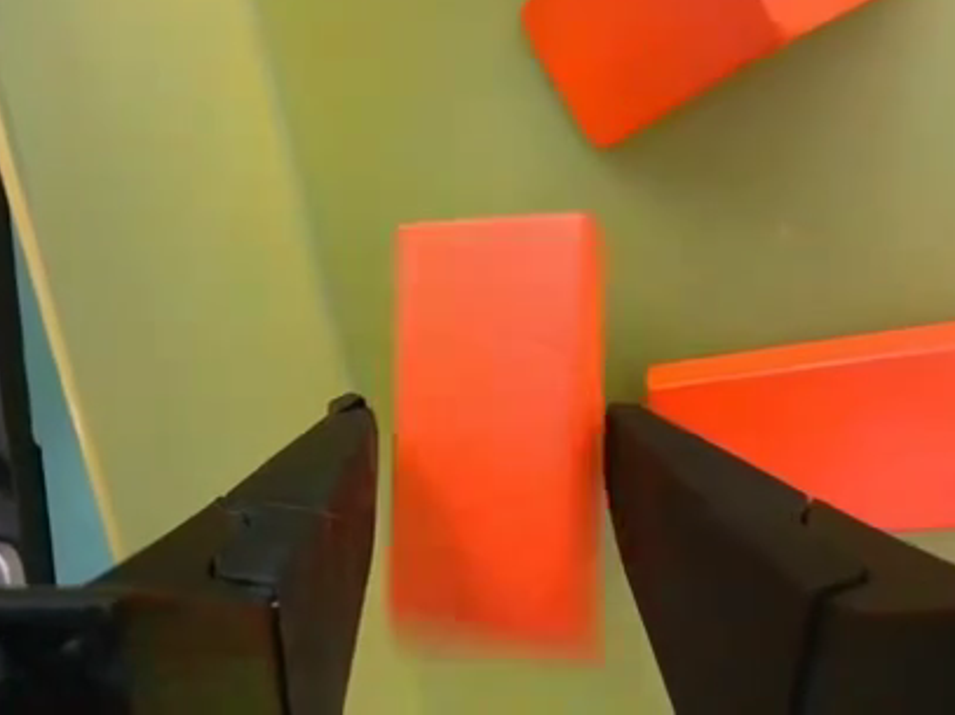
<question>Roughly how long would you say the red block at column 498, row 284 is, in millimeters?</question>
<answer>54 millimeters.</answer>
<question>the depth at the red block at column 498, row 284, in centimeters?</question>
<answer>10.1 centimeters.</answer>
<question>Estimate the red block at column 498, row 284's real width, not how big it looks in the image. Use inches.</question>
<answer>1.0 inches.</answer>
